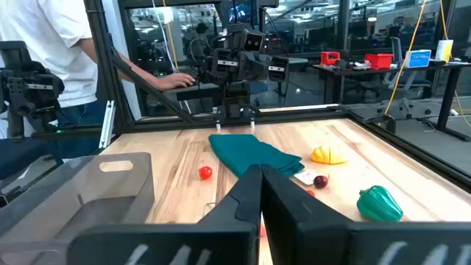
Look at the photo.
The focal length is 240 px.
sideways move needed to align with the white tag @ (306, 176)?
11.4 cm right
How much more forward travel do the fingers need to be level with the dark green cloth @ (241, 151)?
Around 41.2 cm
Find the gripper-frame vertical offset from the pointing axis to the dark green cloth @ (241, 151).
18.1 cm down
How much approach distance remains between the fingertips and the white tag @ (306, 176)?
Around 29.6 cm
